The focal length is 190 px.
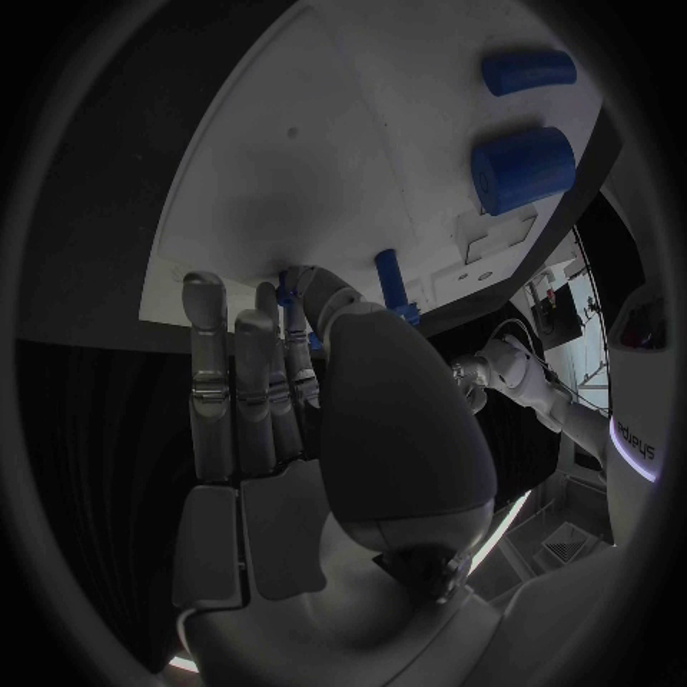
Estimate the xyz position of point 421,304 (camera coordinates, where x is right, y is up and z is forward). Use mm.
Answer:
(131, 49, 287)

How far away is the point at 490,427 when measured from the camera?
1037 mm

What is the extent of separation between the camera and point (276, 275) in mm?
126

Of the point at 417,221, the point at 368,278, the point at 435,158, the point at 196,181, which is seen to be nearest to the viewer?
the point at 196,181

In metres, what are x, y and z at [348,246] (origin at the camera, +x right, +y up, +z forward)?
(0.007, 0.050, 0.120)

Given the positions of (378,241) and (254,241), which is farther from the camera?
(378,241)

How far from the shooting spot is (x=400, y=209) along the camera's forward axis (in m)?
0.098

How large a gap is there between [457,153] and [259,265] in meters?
0.125

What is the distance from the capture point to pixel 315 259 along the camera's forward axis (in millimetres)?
123

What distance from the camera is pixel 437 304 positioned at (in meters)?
0.311

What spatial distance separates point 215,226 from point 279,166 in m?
0.039

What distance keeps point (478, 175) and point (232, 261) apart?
14.6 cm

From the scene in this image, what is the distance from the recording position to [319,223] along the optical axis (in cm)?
9.5

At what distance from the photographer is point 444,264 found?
185 millimetres

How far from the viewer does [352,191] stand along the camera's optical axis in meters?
0.081

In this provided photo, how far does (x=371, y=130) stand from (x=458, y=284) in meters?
0.238

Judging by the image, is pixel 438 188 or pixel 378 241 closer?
pixel 438 188

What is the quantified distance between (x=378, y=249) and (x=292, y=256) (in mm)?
60

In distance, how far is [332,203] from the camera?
85mm

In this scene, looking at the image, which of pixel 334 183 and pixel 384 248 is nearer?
pixel 334 183

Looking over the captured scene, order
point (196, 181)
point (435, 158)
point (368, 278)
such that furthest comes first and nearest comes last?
point (368, 278) > point (435, 158) > point (196, 181)

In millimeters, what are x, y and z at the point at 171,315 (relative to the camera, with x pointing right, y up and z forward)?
(-159, 21, 142)

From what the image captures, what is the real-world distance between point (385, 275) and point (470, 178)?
79mm
